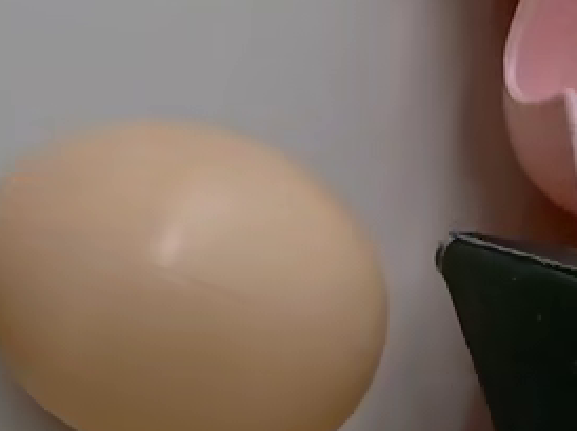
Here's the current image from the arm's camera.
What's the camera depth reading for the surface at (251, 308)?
8.7 cm.

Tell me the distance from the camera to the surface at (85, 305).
8.5 cm or so.

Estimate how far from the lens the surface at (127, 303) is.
I'd estimate 8.5 cm.

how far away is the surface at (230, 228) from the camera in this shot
9.1 cm, roughly.

